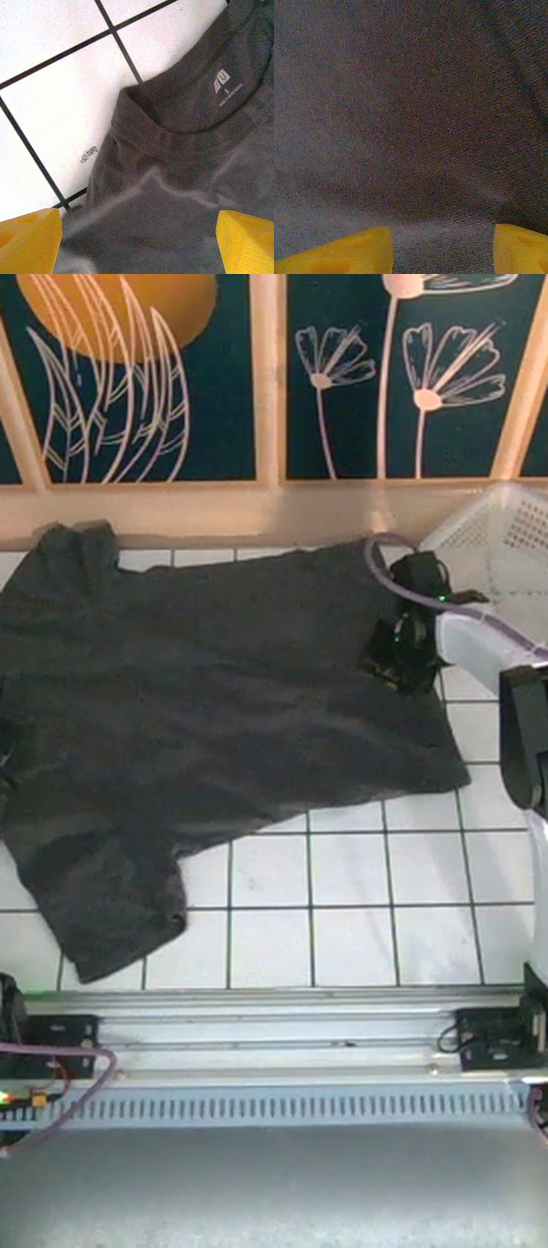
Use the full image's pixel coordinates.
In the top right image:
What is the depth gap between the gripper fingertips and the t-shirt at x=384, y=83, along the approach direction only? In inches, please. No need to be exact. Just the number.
1
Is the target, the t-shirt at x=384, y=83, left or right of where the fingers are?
left
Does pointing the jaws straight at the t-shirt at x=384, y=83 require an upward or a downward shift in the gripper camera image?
up
